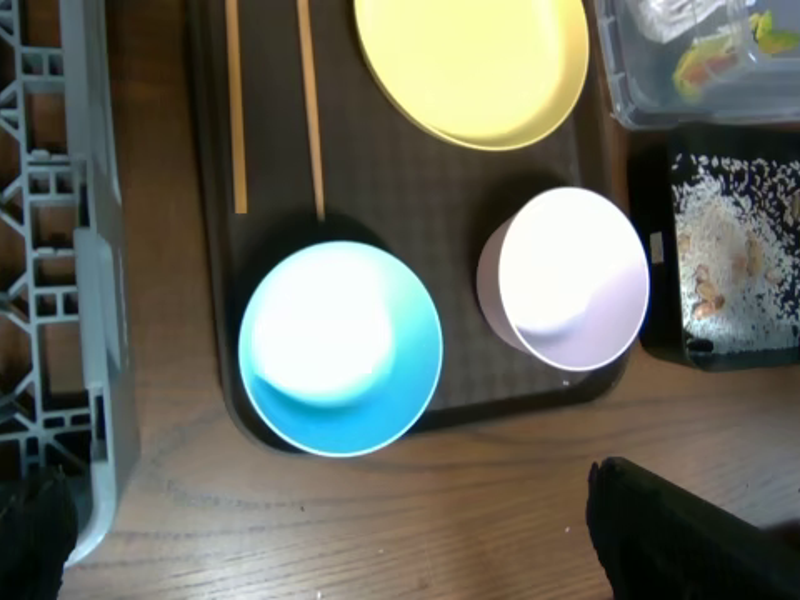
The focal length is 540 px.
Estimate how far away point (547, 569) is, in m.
0.387
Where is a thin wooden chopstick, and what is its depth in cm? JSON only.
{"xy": [309, 84], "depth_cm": 35.3}
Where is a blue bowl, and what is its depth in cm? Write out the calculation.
Location: (345, 425)
Edges: (340, 242), (340, 455)
Apparent size = 455 − 242 = 213 px
Real size ≈ 11.9 cm
Depth = focal length × real size / apparent size = 540 × 11.9 / 213 = 30.2 cm
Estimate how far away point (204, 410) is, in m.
0.326
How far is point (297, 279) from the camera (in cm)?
32.4
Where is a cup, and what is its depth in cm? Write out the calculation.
Location: (564, 264)
Edges: (508, 342), (628, 222)
Apparent size = √((628 − 508)² + (342 − 222)²) = 170 px
Real size ≈ 11.6 cm
Depth = focal length × real size / apparent size = 540 × 11.6 / 170 = 36.8 cm
